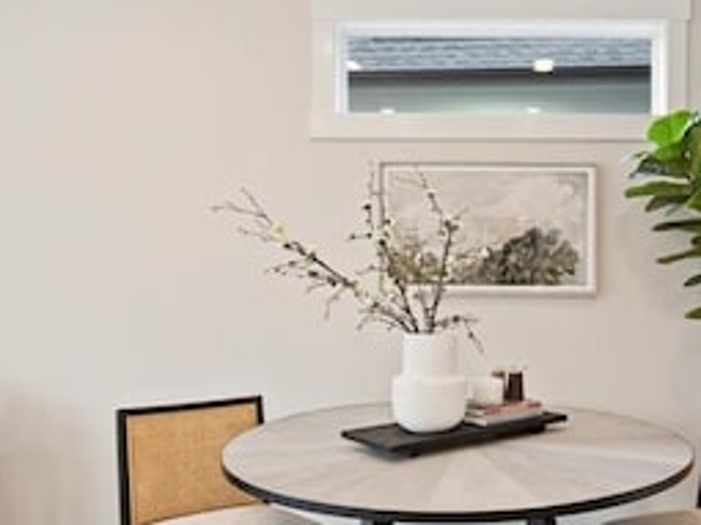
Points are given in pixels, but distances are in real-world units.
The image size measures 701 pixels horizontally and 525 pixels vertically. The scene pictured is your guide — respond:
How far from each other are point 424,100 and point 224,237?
3.41 feet

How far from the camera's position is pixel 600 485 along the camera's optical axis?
172 centimetres

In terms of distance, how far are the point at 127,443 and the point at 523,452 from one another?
4.04 ft

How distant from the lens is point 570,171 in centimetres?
297

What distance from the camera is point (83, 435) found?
339 cm

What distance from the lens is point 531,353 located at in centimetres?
303

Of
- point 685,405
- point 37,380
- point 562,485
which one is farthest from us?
point 37,380

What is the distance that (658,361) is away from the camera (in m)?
2.91

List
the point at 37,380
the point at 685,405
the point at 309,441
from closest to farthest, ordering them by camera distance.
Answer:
the point at 309,441, the point at 685,405, the point at 37,380

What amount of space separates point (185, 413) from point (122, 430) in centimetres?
20

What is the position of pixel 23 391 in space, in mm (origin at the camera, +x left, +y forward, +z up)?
(1340, 3432, -552)

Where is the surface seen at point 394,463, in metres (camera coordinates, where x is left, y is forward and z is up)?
(-0.13, 1.99, -0.54)

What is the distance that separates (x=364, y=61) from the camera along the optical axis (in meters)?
3.30

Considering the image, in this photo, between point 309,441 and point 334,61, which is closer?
point 309,441

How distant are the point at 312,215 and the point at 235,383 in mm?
786

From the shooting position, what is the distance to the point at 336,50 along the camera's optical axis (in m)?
3.21

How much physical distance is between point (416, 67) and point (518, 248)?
3.02 ft

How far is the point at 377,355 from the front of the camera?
315 cm

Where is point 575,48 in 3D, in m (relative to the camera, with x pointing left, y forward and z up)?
(-1.00, 3.12, 0.94)

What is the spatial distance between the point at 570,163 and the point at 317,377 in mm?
1402

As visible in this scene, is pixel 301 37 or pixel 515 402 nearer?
pixel 515 402

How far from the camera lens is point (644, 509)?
2987 mm

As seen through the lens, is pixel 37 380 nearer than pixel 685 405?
No
